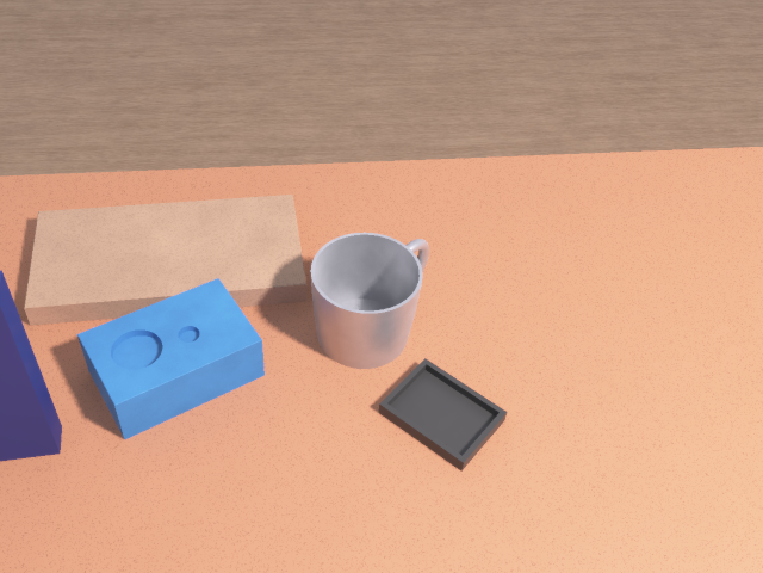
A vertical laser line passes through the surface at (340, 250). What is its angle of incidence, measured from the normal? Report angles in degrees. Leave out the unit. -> 88
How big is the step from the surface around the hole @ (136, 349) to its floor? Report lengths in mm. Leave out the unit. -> 7
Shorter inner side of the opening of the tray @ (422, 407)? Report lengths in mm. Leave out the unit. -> 53
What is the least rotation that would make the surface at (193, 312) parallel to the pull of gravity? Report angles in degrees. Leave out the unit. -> 90
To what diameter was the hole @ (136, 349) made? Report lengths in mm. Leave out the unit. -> 39
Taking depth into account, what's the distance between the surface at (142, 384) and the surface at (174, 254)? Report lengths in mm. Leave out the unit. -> 162
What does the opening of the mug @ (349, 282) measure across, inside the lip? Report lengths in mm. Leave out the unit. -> 86
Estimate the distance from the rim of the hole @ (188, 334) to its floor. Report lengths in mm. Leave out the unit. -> 6
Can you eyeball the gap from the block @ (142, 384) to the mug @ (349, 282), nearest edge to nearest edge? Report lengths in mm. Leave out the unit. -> 51
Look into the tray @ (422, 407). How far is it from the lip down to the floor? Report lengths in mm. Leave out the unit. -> 8
